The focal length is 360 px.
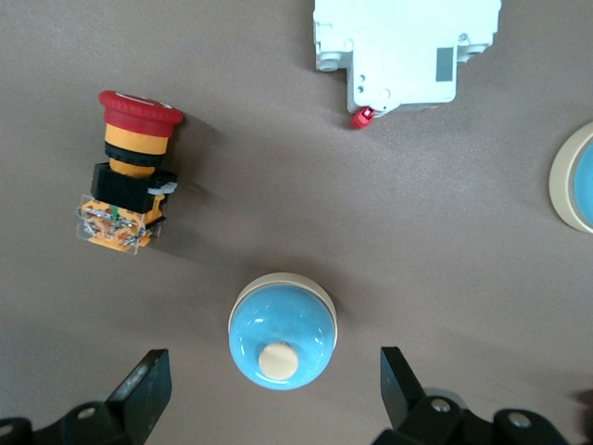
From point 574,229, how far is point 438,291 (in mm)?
82

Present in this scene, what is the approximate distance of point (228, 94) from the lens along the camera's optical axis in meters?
0.193

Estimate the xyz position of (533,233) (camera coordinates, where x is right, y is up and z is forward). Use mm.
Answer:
(132, -5, 200)

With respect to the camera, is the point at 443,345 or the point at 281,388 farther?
the point at 443,345

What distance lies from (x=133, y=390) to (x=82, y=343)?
14.1 cm

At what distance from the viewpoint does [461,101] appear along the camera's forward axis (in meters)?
0.188

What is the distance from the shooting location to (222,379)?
22.9cm

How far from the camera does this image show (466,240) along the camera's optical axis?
0.203 m

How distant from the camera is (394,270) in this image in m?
0.209

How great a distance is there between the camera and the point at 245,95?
19.2 centimetres

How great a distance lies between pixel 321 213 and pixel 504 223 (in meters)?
0.103

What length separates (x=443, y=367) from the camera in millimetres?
219

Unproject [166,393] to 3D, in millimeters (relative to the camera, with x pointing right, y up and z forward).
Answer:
(-54, -69, 145)

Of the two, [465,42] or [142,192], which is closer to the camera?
[465,42]

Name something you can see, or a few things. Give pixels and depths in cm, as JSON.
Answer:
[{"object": "red-capped pushbutton", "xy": [131, 167], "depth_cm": 17.6}, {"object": "white breaker-like block", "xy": [408, 51], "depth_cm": 15.3}]

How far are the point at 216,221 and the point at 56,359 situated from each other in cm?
14.4

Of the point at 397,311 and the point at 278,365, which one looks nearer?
the point at 278,365

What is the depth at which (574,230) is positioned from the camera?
0.653ft
